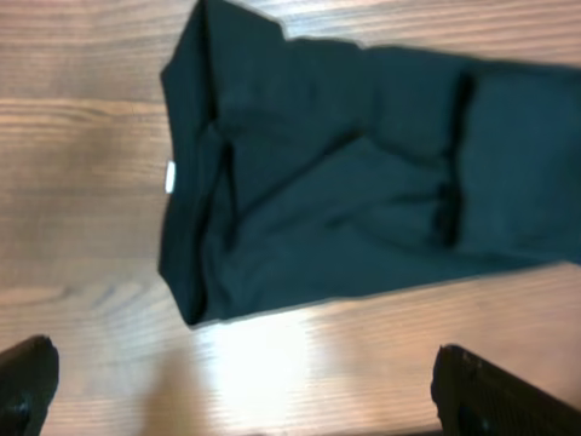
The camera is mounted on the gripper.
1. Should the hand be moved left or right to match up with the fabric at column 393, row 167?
In the photo, the fabric at column 393, row 167 is found to the right of the gripper.
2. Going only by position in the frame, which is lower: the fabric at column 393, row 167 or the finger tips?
The finger tips are lower in the frame.
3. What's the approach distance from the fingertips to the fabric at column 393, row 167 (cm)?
Looking down the gripper's axis, the fingertips are behind the fabric at column 393, row 167 by 25.3cm.
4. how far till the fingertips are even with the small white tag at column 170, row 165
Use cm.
Along where the gripper points, the separation between its tips and the small white tag at column 170, row 165 is 25.2cm.
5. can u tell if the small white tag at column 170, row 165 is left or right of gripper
Horizontally, the small white tag at column 170, row 165 is offset from the gripper to the left.
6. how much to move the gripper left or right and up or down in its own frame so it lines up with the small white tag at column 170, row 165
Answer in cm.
The in-plane displacement from the gripper axis to the small white tag at column 170, row 165 amounts to 6.7cm to the left and 3.5cm down.
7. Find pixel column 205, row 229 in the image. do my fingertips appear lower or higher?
The fingertips are lower in the image.
